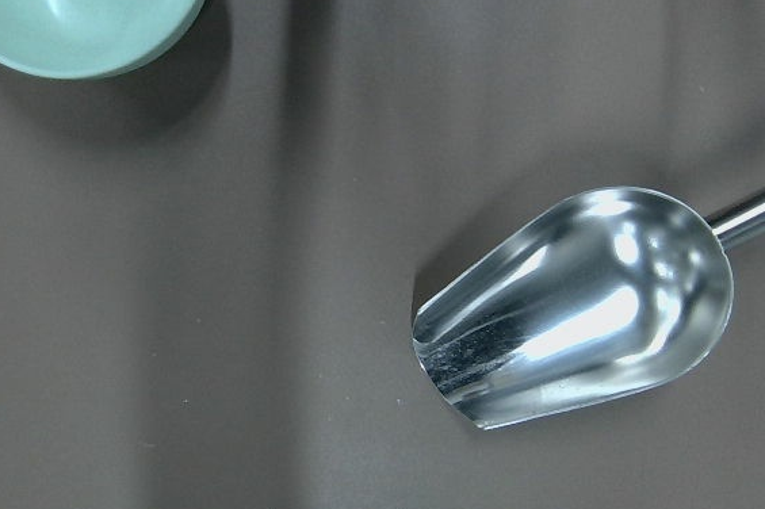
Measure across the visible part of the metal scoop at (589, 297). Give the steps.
Real span: about 14.8 cm
Endpoints: (413, 346), (728, 260)
Span in pixels = sqrt((728 - 413)^2 + (346 - 260)^2) = 327 px
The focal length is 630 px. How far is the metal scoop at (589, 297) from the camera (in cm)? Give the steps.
Distance = focal length * real span / span in pixels = 630 * 14.8 / 327 = 28.5 cm
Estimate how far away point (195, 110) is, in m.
0.33
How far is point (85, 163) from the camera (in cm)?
33.3
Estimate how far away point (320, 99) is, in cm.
32.6
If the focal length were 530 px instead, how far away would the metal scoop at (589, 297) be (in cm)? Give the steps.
Distance = focal length * real span / span in pixels = 530 * 14.8 / 327 = 24.0 cm
